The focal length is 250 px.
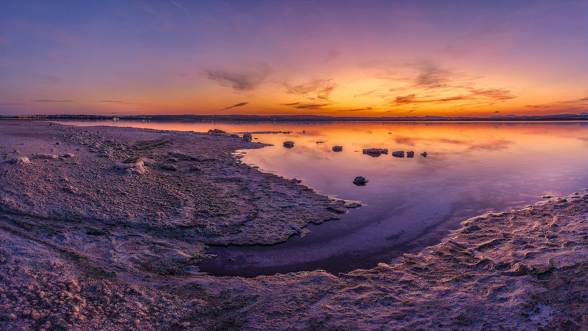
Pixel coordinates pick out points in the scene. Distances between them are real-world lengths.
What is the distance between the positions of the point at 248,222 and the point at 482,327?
5.05 meters

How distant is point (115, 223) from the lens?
239 inches

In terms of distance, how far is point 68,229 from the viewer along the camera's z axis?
216 inches

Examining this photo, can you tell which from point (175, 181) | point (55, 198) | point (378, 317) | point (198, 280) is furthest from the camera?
point (175, 181)

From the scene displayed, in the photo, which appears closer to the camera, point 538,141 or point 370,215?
point 370,215

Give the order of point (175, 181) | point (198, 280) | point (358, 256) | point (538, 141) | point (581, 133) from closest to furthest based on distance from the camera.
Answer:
point (198, 280)
point (358, 256)
point (175, 181)
point (538, 141)
point (581, 133)

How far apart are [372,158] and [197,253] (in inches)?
567

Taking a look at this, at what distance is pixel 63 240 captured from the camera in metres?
4.96

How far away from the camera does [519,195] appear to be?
903cm

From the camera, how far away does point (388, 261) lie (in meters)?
5.21

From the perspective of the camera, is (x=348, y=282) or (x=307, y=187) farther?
(x=307, y=187)

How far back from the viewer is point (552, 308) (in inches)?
136

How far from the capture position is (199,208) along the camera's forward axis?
7293 millimetres

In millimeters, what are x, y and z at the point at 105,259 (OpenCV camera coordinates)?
(-3351, 1682, 4488)

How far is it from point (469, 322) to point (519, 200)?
7.42 meters

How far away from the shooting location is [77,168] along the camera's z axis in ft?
31.4

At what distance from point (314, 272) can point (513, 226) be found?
5.48 metres

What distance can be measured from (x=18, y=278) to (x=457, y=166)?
17.0 metres

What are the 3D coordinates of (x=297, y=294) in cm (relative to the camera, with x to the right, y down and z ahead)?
(6, 207, 404)

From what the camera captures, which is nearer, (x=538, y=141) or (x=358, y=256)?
(x=358, y=256)

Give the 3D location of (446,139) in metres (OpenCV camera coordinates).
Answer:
(17.99, -3.02, 29.77)

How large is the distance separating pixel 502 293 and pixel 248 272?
4236mm

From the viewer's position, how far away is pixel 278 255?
17.8 feet
